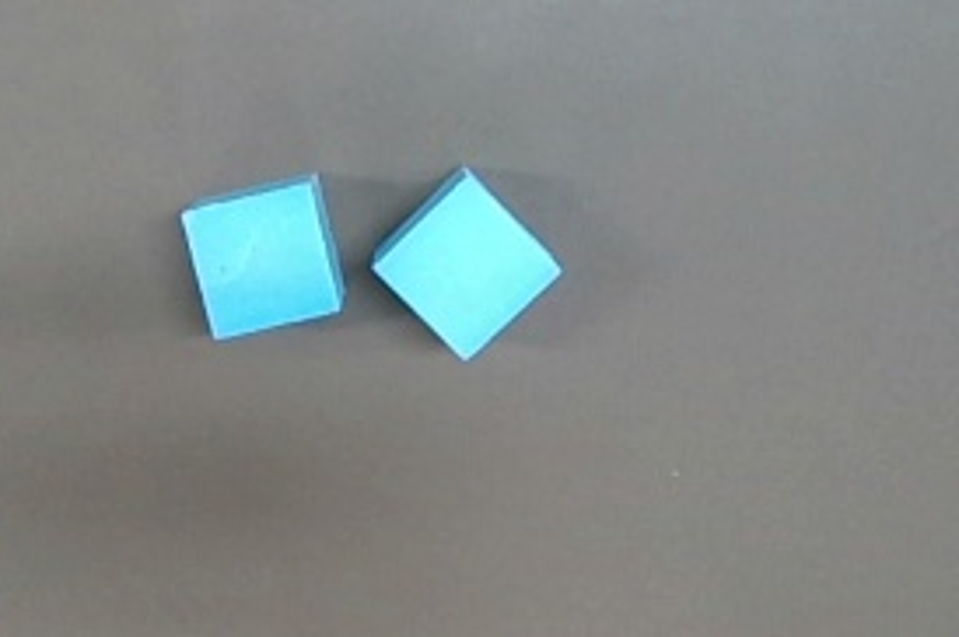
> The light blue block located at (x=463, y=260) less wide than 10 centimetres?
Options: No | Yes
Yes
> What's the distance from my viewpoint to the light blue block located at (x=463, y=260)?
Options: 60.7 centimetres | 105.7 centimetres
60.7 centimetres
